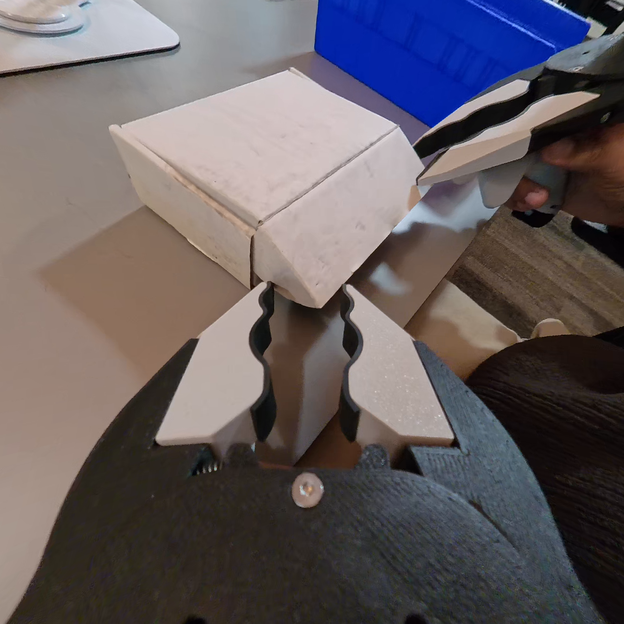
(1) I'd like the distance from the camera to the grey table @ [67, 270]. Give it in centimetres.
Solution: 15.6
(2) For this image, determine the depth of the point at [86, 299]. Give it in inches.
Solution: 6.0
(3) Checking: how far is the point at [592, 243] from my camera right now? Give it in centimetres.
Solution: 27.1
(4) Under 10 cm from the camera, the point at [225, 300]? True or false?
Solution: false
